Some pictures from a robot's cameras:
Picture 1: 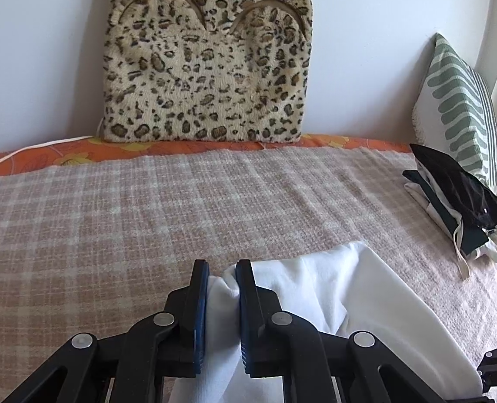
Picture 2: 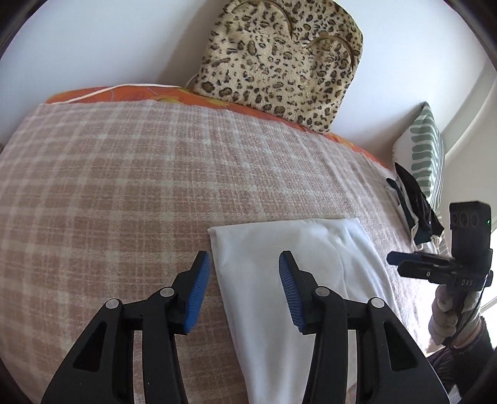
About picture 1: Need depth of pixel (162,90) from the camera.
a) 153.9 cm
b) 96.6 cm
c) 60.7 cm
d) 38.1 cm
d
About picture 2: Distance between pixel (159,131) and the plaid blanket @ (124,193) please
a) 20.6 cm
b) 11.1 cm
b
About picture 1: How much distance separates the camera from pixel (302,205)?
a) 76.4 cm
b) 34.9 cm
b
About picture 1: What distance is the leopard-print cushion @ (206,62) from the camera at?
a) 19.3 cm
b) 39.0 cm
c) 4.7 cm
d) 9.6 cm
b
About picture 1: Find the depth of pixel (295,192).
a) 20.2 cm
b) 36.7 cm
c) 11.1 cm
b
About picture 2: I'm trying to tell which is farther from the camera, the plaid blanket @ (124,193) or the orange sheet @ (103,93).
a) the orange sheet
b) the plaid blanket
a
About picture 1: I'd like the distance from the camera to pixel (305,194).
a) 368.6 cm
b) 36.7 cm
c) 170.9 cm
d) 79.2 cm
b
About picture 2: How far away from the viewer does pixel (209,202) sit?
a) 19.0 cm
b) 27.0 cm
a
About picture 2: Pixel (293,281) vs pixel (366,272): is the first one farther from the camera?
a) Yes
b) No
b
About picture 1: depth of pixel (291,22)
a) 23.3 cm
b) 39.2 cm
b
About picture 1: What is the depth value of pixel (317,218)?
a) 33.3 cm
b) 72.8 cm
a
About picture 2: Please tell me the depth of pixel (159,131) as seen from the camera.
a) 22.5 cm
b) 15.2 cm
a
